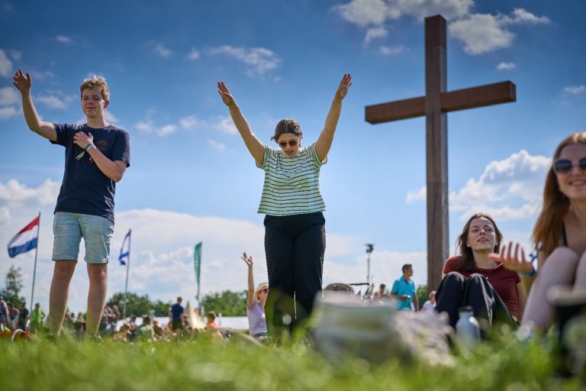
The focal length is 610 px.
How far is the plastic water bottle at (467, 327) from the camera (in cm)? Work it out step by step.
Edge pixels: (465, 306), (470, 348)
True size ≈ 17.5 cm
Size in the image = √((470 - 465)² + (348 - 306)²) = 42 px
Distance = focal length × true size / size in the image = 610 × 17.5 / 42 = 254.2 cm
